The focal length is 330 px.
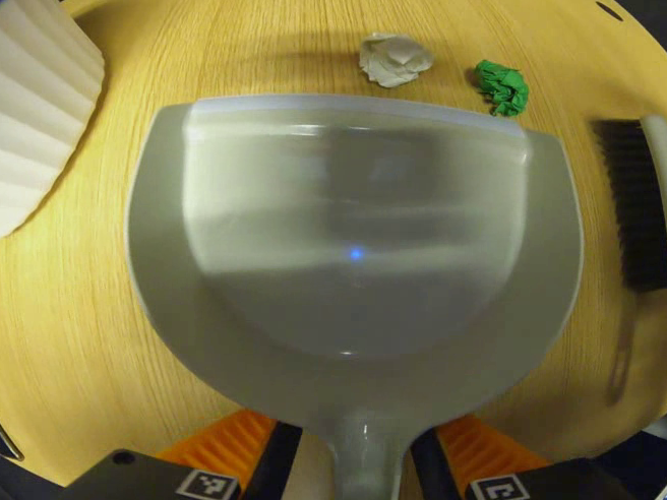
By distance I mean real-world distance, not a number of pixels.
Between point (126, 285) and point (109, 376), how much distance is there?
6.4 centimetres

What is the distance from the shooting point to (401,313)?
0.140 meters

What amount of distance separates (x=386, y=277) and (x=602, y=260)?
0.496 feet

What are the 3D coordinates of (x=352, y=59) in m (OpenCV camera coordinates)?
(0.009, -0.124, 0.154)

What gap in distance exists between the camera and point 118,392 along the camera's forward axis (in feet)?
0.452

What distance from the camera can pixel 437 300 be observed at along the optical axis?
140 millimetres

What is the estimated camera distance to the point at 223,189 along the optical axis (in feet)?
0.466

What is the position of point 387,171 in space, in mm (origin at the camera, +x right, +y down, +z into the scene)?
(25, -42, 144)

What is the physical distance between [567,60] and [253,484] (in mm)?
340

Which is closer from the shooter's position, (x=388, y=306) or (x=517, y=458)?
(x=517, y=458)

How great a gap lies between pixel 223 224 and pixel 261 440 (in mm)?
104

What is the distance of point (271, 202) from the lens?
14.3cm

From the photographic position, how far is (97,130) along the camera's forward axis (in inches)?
5.68

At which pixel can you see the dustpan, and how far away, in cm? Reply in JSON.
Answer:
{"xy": [351, 244], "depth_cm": 14.3}

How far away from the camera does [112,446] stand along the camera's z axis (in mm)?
135

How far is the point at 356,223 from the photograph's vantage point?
14.3 centimetres

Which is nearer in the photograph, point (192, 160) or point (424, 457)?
point (424, 457)
